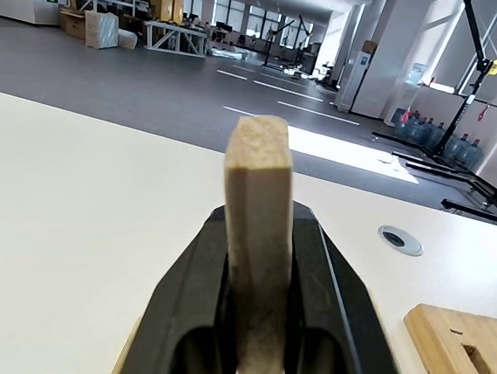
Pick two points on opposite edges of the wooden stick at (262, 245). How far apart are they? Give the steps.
Real size ≈ 1.4 cm
Edges: (228, 245), (291, 245)
Apparent size = 291 − 228 = 63 px
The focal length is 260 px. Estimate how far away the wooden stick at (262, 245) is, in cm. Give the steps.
Depth = focal length × real size / apparent size = 260 × 1.4 / 63 = 5.8 cm
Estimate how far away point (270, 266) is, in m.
0.06
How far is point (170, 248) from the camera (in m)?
0.25
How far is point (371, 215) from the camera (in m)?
0.40
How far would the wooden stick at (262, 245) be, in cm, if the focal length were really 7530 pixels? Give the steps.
Depth = focal length × real size / apparent size = 7530 × 1.4 / 63 = 167.3 cm
